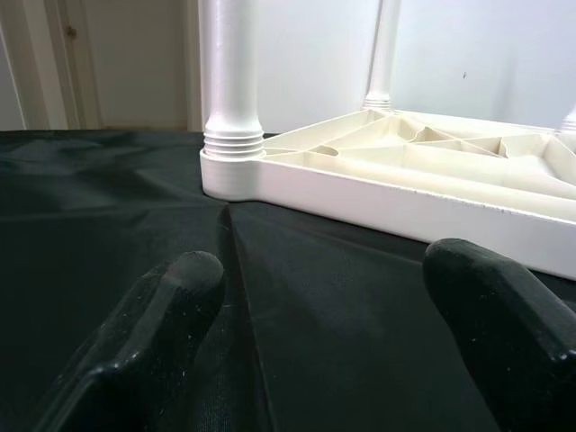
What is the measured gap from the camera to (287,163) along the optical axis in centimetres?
33.5

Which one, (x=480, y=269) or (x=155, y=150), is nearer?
(x=480, y=269)

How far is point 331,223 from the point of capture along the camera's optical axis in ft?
1.002

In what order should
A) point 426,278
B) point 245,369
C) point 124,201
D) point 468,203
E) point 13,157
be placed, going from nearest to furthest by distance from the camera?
point 426,278
point 245,369
point 468,203
point 124,201
point 13,157

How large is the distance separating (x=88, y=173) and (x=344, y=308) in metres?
0.318

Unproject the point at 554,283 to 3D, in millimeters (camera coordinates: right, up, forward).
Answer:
(170, -43, 237)

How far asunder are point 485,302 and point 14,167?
1.508ft

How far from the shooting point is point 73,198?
32.3 cm

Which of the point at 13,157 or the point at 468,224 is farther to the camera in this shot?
the point at 13,157

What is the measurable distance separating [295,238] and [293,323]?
10.1 centimetres

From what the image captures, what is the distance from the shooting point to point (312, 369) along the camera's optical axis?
0.529ft

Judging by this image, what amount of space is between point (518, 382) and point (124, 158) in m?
0.454

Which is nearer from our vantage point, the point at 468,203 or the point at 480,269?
the point at 480,269

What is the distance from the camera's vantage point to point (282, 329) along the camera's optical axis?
183 millimetres

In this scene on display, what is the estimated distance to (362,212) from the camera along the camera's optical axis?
290 mm

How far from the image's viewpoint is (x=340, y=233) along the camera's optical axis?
29.1 centimetres

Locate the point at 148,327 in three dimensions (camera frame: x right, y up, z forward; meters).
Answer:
(-0.025, -0.019, 0.063)

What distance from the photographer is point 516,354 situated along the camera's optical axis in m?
0.065

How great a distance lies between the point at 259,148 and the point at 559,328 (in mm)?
277

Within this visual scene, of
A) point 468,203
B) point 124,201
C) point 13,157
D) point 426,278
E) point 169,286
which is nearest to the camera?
point 169,286

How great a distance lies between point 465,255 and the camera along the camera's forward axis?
0.283ft

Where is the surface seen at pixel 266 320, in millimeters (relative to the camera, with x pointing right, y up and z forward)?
(-13, -54, 189)

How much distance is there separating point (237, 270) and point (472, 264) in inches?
6.65
